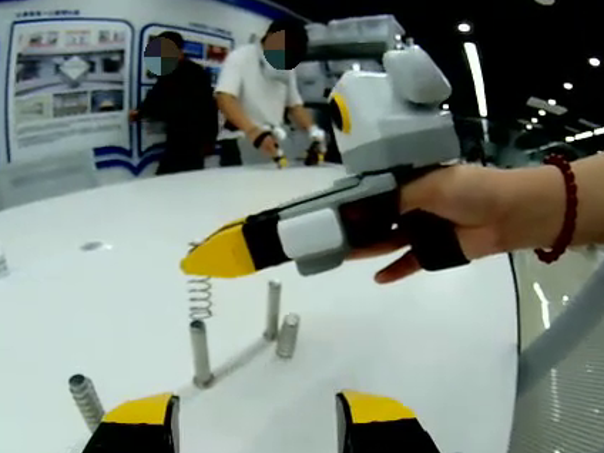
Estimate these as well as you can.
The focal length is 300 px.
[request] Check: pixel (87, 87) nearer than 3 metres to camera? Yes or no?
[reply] Yes.
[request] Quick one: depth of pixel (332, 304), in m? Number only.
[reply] 0.338
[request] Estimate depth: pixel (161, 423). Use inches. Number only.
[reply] 2.8
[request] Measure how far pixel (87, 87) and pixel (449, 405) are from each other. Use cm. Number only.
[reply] 239.9
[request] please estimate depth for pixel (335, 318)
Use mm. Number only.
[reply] 311
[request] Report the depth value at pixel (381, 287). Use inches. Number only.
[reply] 15.3
